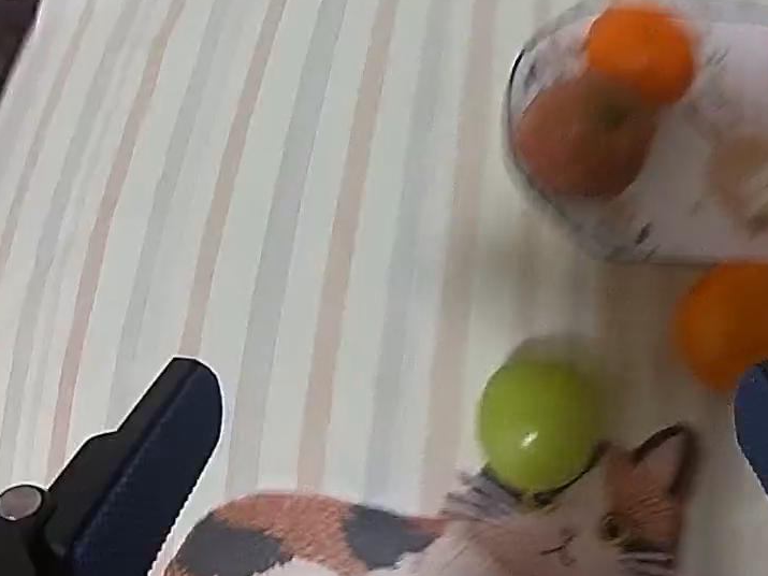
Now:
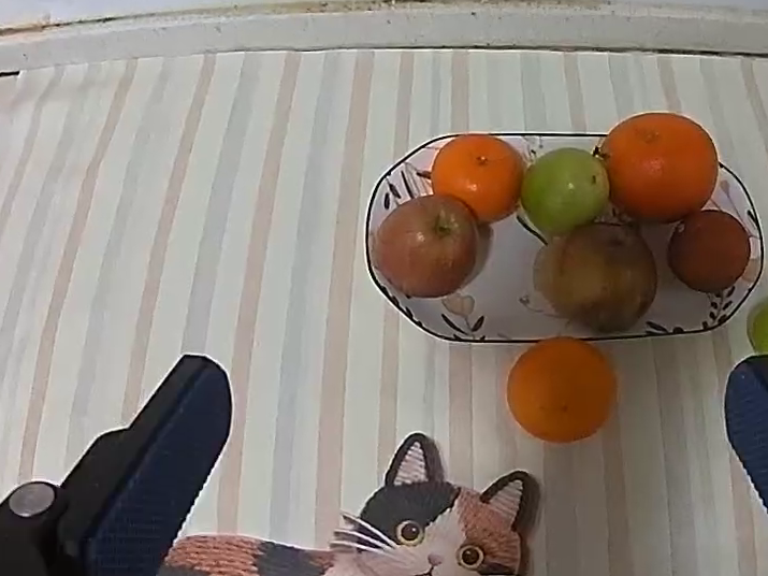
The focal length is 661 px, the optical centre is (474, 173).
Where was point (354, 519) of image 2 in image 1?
[472, 479]
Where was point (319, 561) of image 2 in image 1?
[424, 529]
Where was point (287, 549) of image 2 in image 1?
[384, 514]
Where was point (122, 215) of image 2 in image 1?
[195, 92]
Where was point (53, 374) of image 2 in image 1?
[102, 285]
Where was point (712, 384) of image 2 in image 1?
out of view
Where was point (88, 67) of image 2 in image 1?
out of view
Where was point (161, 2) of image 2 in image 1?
out of view
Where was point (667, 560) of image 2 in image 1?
out of view
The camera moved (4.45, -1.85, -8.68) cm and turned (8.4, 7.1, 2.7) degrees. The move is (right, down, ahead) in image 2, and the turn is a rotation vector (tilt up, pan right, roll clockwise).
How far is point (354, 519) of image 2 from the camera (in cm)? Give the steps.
Same point in image 1: (472, 479)
Lens distortion: too large to triangulate
Depth ≈ 36.0 cm
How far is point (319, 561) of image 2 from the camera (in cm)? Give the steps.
Same point in image 1: (424, 529)
Lens distortion: too large to triangulate
Depth ≈ 34.3 cm
